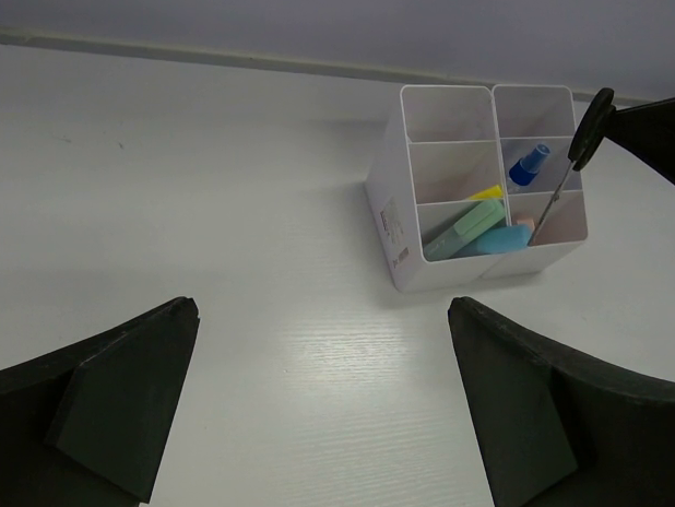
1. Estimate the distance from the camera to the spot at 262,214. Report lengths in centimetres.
~44.0 cm
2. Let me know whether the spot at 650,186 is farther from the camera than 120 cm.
nope
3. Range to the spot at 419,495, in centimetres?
~34.3 cm
